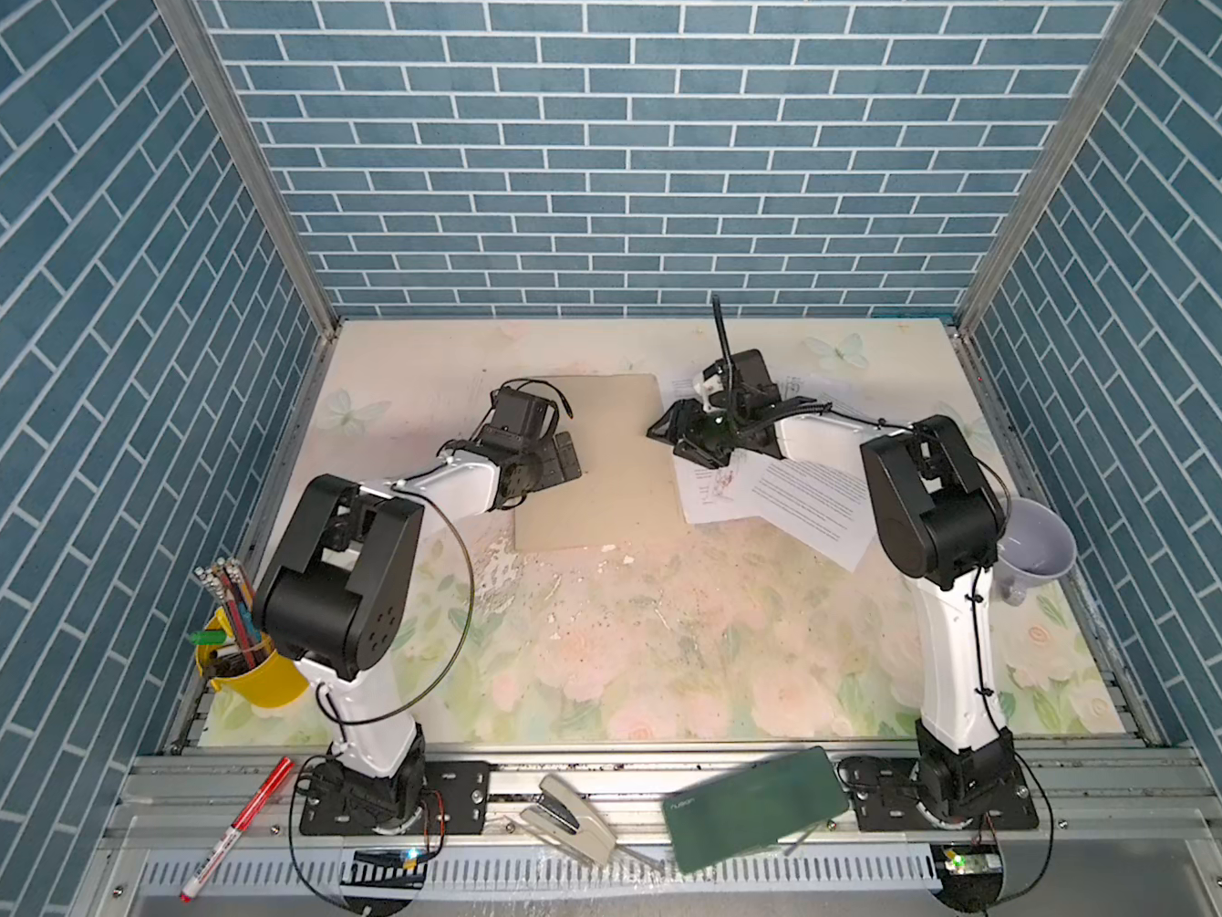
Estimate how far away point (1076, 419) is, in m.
0.986
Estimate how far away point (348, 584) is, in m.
0.491
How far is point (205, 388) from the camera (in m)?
0.915
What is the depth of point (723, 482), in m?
1.017
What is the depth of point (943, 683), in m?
0.638
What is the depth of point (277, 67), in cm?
92.0
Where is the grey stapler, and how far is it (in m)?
(561, 813), 0.724 m
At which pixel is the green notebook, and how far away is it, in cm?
(730, 815), 73.8 cm
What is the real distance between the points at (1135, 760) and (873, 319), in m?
0.756
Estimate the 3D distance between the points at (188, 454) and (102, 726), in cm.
32.1
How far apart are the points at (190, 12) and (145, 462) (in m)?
0.564
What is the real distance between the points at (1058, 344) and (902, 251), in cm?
28.3
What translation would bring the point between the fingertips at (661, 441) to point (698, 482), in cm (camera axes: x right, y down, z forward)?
5.5, 6.2, -1.3
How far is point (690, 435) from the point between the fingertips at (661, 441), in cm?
10.7
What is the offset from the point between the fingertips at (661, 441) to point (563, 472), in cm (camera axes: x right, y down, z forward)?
-14.0, 3.0, -13.4
